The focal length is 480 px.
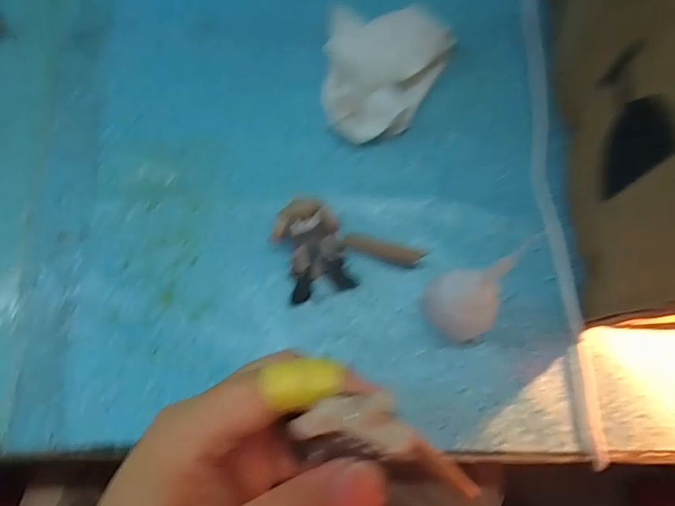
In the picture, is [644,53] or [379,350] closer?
[644,53]

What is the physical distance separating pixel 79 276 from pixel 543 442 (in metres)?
0.262

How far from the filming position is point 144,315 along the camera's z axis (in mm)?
257

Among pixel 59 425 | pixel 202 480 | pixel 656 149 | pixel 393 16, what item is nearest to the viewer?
pixel 202 480

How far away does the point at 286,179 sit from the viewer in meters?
0.278

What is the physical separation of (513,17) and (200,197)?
0.736ft

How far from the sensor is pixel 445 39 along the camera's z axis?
0.907ft

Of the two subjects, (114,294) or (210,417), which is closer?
(210,417)

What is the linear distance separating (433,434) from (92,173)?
9.48 inches

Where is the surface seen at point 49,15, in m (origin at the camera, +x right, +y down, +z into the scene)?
(-0.188, -0.155, 0.311)

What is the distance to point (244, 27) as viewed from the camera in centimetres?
31.1

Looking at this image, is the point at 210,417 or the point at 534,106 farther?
the point at 534,106

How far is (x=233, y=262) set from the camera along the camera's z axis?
0.266 meters

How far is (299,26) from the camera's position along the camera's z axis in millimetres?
306

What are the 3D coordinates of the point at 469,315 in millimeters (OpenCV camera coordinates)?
(70, 34, 253)

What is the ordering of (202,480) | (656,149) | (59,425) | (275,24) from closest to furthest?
(202,480) → (656,149) → (59,425) → (275,24)

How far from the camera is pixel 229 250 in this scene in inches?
10.55

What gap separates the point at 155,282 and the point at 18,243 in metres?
0.083

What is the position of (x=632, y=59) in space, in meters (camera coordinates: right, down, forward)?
(0.127, -0.083, 0.204)

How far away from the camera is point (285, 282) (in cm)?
26.0

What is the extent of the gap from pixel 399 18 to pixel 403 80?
0.033m

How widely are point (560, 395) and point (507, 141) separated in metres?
0.145

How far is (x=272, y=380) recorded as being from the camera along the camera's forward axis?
0.516 ft
